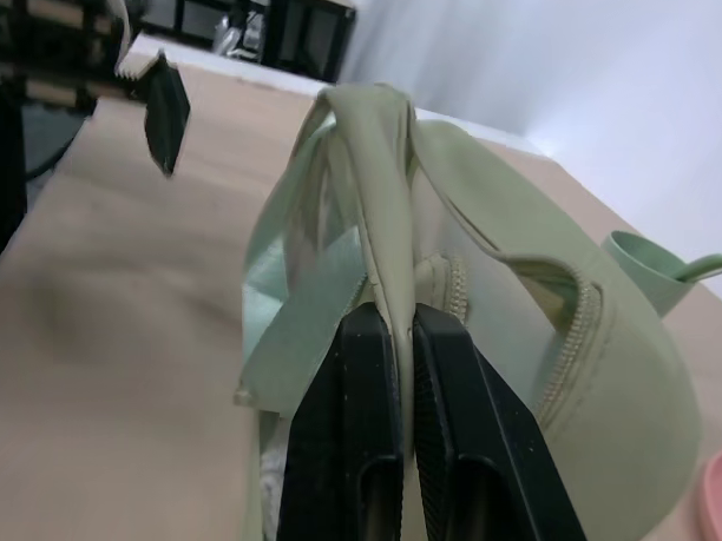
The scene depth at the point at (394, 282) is 9.2 cm.
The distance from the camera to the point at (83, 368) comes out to 23.6 cm.
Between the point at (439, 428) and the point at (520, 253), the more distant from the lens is the point at (520, 253).
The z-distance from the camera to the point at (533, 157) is 88.5 cm.
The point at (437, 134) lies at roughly 16.6 cm from the camera.
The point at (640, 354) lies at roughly 9.5 cm from the camera.
